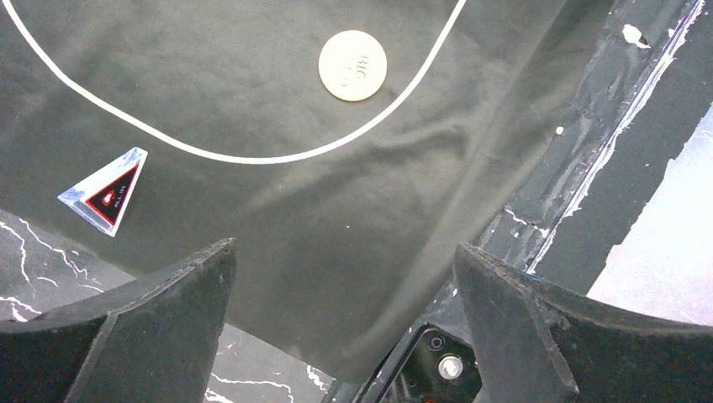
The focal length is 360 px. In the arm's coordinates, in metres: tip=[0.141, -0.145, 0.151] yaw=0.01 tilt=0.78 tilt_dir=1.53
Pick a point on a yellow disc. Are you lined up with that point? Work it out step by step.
Yellow disc: at (354, 65)
Where the gripper would land if it went straight down: (337, 210)
Offset right in the picture ≈ 0.012 m
Offset up in the picture ≈ 0.110 m
Picture right, in the arm's axes = (cos(yaw), sin(yaw)) = (cos(0.01), sin(0.01)) = (1.000, 0.010)
Picture up, in the arm's axes = (-sin(yaw), cos(yaw)) = (-0.010, 1.000)
Move = offset right · picture right + offset up · picture up = 0.012 · (1.000, 0.010) + 0.110 · (-0.010, 1.000) = (0.011, 0.110) m
New position = tip + move = (0.141, -0.145) + (0.011, 0.110) = (0.152, -0.035) m
Distance to move = √(0.011² + 0.110²) = 0.111 m
Lined up (within 0.02 m)? 0.111 ≥ 0.02, so no
